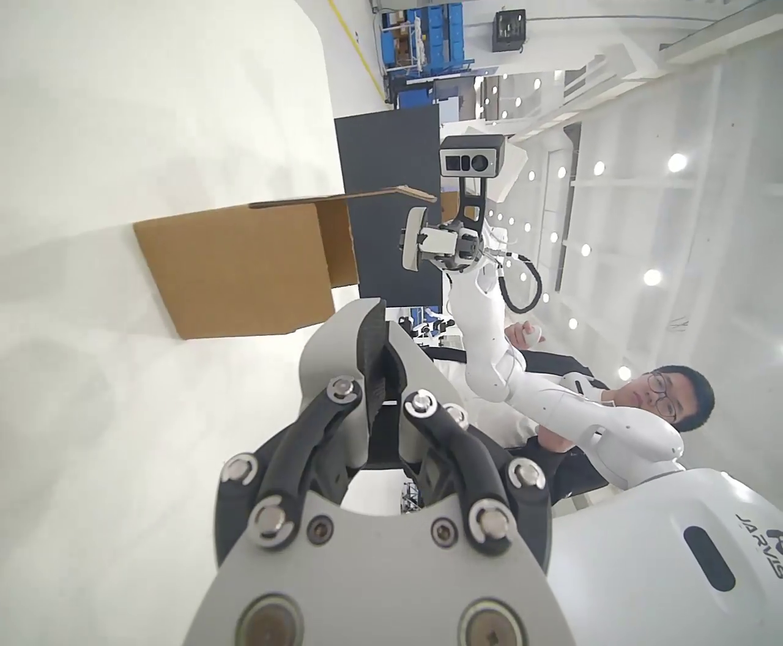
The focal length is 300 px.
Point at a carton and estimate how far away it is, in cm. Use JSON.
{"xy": [239, 271], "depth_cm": 17.5}
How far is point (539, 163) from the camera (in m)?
7.066
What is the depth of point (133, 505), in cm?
16.2
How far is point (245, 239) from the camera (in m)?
0.165
